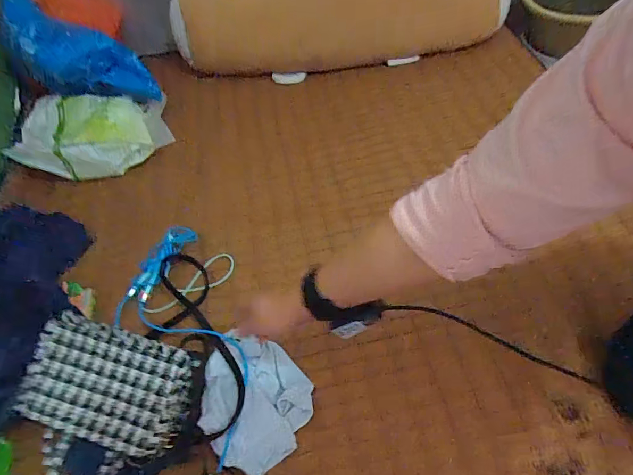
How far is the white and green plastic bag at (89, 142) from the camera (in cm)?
95.5
